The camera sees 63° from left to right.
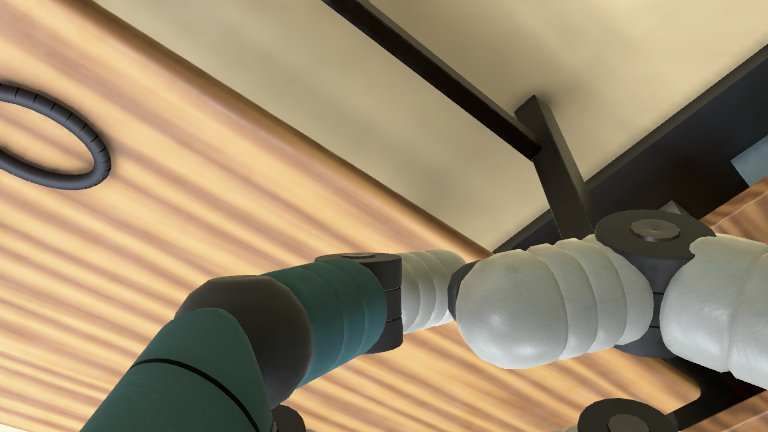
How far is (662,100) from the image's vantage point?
1639 millimetres

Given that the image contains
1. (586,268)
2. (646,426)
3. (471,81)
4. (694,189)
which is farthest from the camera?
(694,189)

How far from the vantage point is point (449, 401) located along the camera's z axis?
38.23 inches

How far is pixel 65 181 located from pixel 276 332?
0.627 m

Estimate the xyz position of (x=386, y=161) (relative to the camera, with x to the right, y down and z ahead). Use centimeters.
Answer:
(0.7, -14.8, 172.1)

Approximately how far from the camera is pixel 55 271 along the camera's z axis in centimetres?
73.0

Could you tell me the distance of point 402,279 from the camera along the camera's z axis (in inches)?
4.56

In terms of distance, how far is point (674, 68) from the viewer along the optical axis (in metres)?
1.577

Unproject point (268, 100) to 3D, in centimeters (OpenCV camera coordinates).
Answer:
(-28.7, -28.7, 157.1)

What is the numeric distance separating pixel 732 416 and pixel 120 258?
1134mm

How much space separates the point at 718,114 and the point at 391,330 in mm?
1769

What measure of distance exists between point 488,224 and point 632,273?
1.843 meters

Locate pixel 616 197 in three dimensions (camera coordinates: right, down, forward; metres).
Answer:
(0.665, -0.053, 1.807)

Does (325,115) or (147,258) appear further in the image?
(325,115)

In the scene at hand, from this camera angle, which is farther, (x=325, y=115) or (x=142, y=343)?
(x=325, y=115)

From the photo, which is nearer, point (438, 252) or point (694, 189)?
point (438, 252)

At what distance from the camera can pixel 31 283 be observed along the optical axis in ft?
2.432

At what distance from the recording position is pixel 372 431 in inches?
40.11

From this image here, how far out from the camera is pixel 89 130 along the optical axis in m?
0.592

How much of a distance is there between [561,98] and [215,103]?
3.965 feet

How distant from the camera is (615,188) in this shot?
178.3 cm

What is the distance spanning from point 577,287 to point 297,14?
1.437 m

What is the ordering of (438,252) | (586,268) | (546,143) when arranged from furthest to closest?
(546,143) > (438,252) > (586,268)
